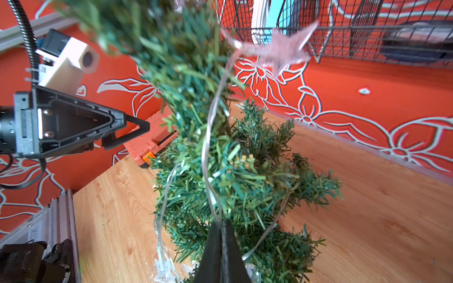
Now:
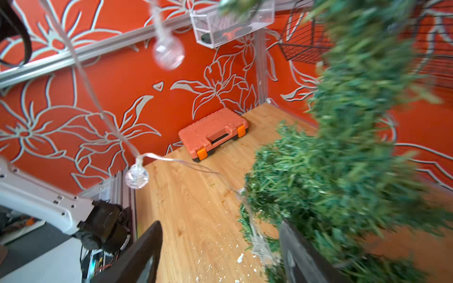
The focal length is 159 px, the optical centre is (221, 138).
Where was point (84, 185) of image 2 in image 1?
[6, 228]
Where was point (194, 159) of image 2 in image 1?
[141, 166]
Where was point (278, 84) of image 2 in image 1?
hidden
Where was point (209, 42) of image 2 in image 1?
hidden
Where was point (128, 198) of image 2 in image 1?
[66, 228]
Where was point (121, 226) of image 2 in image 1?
[55, 265]
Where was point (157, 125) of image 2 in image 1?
hidden
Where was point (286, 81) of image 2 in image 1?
hidden
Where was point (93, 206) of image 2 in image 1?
moved
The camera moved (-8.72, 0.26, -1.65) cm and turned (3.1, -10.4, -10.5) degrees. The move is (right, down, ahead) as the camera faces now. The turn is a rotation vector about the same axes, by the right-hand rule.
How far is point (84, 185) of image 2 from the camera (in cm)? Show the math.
Match in image 1: (6, 228)
Lens distortion: small, but non-square pixels can throw off triangulation
Depth by eye ≈ 65.8 cm
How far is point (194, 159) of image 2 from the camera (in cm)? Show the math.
Match in image 1: (141, 166)
Lens distortion: small
Corrected for the turn = (141, 166) rotated by (-3.1, 10.4, 10.5) degrees = (170, 161)
Parallax in x = 170 - 194 = -24 px
Pixels from centre = 170 - 221 = -51 px
Depth = (focal length × move right - pixels from centre × move ahead) / parallax = (159 × (-8.72) - (-51) × (-1.65)) / (-24) = (-1386.48 - 84.15) / (-24) = -1470.63 / (-24) = 61.3 cm
